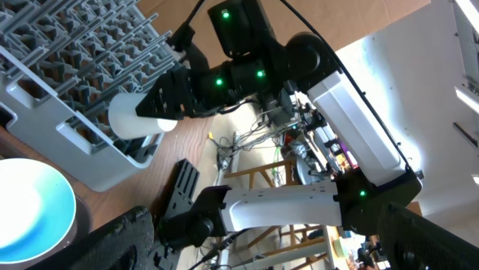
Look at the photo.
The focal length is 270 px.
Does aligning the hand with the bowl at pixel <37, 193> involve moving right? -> No.
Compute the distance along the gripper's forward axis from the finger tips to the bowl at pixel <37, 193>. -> Roughly 20.6cm.
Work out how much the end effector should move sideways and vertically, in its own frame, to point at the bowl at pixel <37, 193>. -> Left 30.7cm, then down 17.0cm.
